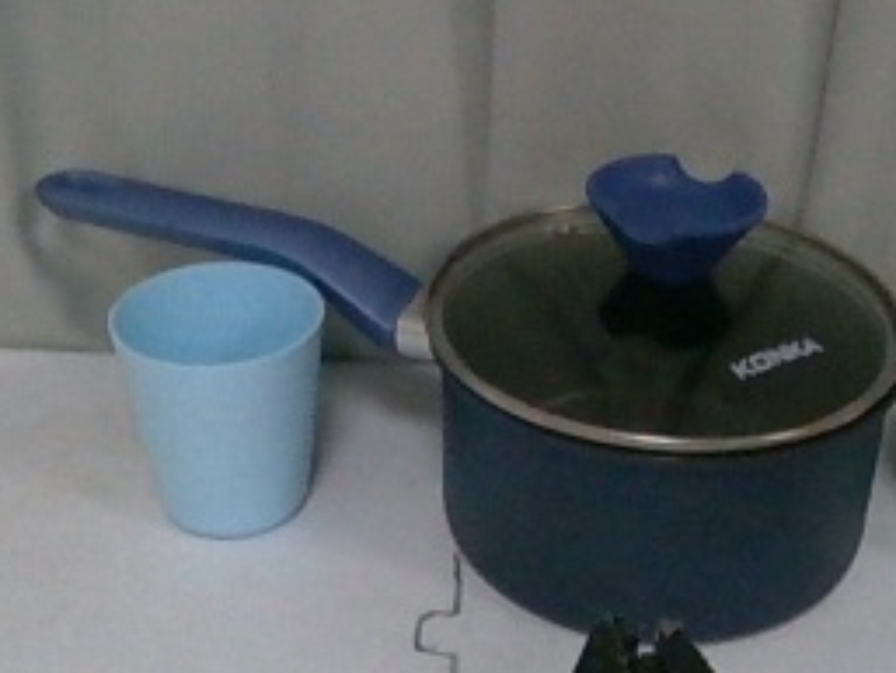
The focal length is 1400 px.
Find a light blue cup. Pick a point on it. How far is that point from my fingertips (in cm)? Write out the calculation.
Where the fingertips would meet: pixel (604, 631), depth ≈ 10.2 cm
Light blue cup: pixel (179, 333), depth ≈ 53.8 cm
Forward = object depth − fingertip depth = 53.8 − 10.2 = 43.6 cm
Right of the fingertips ≈ -12.6 cm
Down from the fingertips ≈ -2.3 cm
Straight-line distance = √(forward² + right² + down²) = √(43.6² + (-12.6)² + (-2.3)²) = 45.4 cm
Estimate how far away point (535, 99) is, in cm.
53.8
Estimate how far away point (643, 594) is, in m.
0.468
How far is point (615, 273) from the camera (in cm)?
51.1
